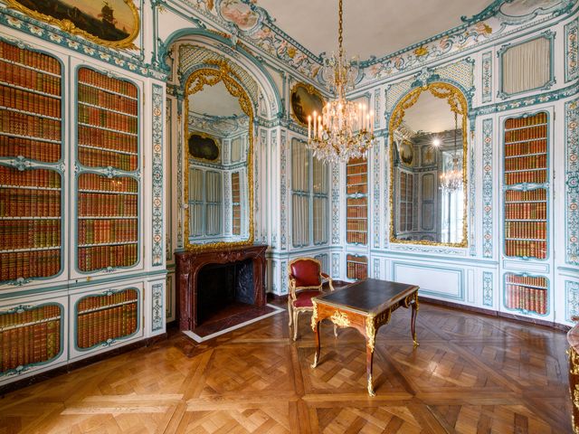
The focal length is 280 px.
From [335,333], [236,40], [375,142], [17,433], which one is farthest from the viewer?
[375,142]

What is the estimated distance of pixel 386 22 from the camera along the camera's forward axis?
14.3 feet

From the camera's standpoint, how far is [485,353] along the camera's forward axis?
10.3 ft

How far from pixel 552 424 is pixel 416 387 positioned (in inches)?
35.0

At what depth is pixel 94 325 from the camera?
9.49 feet

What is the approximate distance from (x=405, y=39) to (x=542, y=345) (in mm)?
4873

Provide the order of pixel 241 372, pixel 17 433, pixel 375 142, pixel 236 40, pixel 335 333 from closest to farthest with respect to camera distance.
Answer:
pixel 17 433
pixel 241 372
pixel 335 333
pixel 236 40
pixel 375 142

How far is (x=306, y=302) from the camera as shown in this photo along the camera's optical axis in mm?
3432

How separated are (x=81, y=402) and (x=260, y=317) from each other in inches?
90.4

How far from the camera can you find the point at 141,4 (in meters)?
3.23

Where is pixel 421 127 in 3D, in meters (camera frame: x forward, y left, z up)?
(5.55, -2.57, 1.76)

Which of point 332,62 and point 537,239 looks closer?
point 332,62

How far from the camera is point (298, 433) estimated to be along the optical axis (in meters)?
1.96

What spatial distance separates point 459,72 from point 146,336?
20.2 ft

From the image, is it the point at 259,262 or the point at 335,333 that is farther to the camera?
the point at 259,262

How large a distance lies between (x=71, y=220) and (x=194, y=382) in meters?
2.01

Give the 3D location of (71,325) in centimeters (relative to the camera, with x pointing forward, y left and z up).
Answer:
(274, 219, -109)

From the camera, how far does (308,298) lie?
138 inches

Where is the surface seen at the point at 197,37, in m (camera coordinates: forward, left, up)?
(3.89, 1.30, 2.52)

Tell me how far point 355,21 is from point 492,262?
4.28 meters

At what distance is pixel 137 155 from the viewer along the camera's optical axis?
3211 mm

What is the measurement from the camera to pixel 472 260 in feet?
15.1
